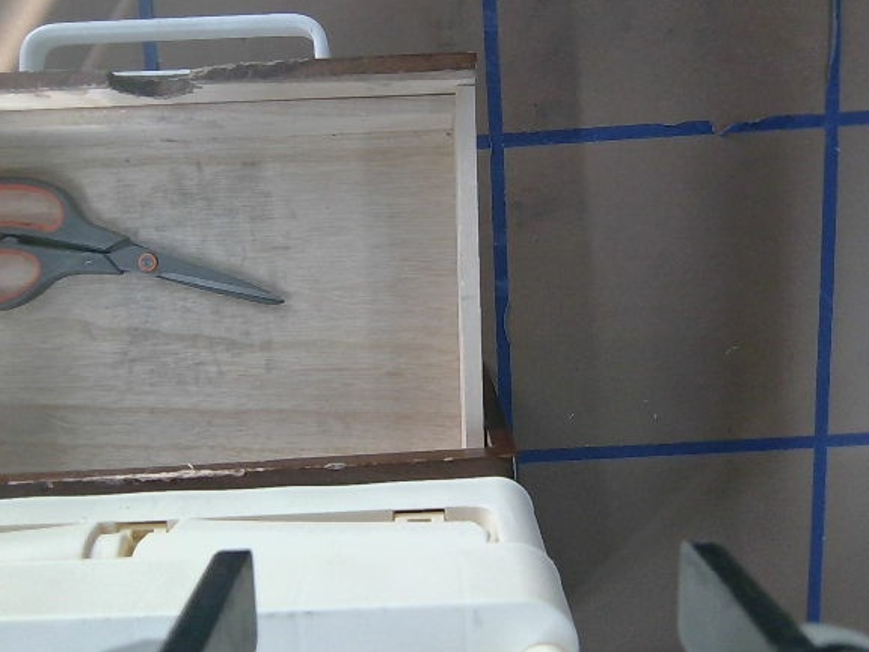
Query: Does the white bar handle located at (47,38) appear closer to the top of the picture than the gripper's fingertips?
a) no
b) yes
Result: b
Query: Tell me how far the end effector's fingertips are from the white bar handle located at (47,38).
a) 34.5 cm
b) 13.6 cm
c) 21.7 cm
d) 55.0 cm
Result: a
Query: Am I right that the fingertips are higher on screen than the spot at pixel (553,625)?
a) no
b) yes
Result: b
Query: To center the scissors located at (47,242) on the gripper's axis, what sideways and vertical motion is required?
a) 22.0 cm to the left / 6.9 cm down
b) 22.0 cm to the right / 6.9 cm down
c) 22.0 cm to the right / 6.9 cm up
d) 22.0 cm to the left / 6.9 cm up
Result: d
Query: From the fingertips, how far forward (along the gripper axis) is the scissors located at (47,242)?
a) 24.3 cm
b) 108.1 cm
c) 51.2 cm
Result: a
